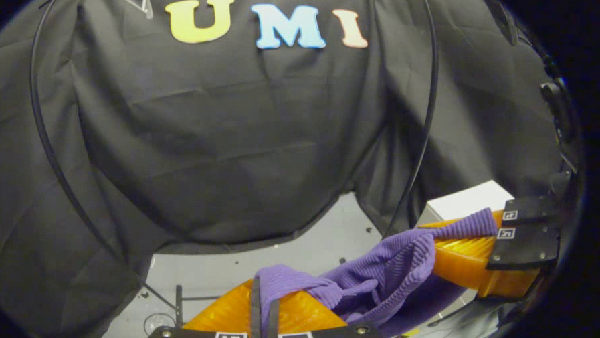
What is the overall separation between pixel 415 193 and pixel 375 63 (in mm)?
867

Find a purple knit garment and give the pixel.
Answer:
[386, 266]

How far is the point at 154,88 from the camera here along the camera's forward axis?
2.137 ft

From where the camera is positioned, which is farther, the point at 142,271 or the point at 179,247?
the point at 179,247

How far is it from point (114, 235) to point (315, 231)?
40.55 inches

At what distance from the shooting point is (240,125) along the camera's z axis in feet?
2.82

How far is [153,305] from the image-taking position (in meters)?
0.57

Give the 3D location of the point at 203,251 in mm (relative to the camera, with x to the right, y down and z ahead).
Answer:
(-470, 479, 928)

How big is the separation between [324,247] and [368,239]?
26.9 centimetres

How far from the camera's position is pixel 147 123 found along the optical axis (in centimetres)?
67.9

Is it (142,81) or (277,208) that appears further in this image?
(277,208)

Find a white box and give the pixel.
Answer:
[463,201]

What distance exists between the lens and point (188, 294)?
676 mm

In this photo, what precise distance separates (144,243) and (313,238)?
88.1cm

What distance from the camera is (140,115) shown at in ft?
2.15

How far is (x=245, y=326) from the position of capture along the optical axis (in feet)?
0.23

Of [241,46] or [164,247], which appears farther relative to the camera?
[164,247]

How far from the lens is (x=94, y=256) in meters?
0.46

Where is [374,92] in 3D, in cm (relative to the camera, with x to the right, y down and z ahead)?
(46.0, -51.0, 115.0)
